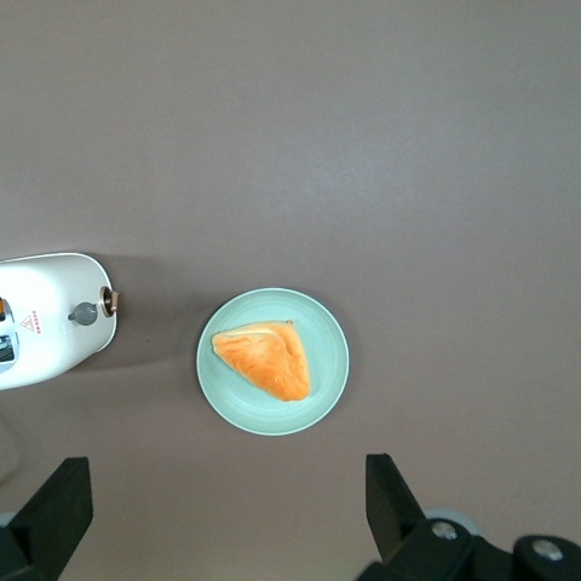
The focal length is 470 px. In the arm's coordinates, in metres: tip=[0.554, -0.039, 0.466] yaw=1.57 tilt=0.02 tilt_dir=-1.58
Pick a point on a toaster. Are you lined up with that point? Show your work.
Toaster: at (56, 321)
Spot straight below the gripper: (265, 286)
Offset right in the picture: about -0.207 m
Offset up in the picture: about -0.013 m
Picture right, in the arm's axes = (cos(yaw), sin(yaw)) = (cos(1.57), sin(1.57)) = (0.001, 1.000)
Picture up, in the arm's axes = (-sin(yaw), cos(yaw)) = (-1.000, 0.001)
Move = offset right * picture right + offset up * picture up = -0.207 * (0.001, 1.000) + (-0.013) * (-1.000, 0.001) = (0.013, -0.207) m
New position = tip + move = (0.554, -0.039) + (0.013, -0.207) = (0.567, -0.246) m
Distance to move = sqrt(0.013^2 + (-0.207)^2) = 0.207 m
Lined up (within 0.02 m)? 0.207 >= 0.02, so no
